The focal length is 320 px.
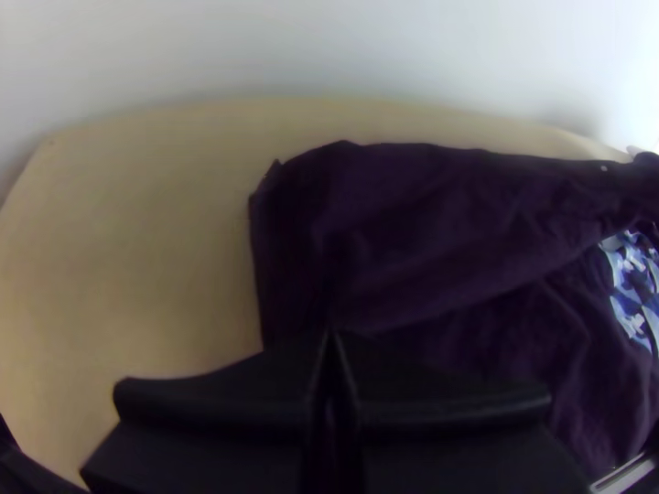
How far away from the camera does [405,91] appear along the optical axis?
457 millimetres

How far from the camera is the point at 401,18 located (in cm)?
35.4

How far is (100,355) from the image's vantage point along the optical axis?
0.441 ft

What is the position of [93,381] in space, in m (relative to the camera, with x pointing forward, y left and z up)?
(0.125, 0.128, -0.073)

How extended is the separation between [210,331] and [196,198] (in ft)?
0.338

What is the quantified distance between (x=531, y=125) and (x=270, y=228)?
0.415 meters

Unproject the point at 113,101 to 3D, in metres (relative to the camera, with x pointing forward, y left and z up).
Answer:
(0.361, 0.330, 0.225)

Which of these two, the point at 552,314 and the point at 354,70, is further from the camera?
the point at 354,70

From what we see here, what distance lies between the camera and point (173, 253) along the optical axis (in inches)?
7.14

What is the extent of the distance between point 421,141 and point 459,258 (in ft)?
0.483

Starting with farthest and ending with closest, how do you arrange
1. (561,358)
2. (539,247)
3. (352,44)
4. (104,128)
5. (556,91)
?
(556,91), (352,44), (104,128), (539,247), (561,358)

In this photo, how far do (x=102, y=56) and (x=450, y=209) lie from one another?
0.484 m

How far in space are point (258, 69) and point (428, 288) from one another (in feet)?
1.263

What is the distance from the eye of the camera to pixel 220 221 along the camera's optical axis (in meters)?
0.201

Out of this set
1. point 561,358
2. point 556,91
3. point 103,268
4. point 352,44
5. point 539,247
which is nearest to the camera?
point 561,358

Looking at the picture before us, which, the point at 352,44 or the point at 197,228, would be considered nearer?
the point at 197,228

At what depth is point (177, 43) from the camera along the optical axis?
1.070 ft

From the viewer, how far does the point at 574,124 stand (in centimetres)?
53.8

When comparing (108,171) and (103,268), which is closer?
(103,268)

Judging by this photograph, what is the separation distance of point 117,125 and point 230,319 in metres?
0.269

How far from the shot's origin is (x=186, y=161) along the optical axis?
0.236m

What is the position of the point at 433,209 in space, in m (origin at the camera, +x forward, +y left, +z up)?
(0.211, -0.072, 0.026)

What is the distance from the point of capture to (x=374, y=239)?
0.190 m
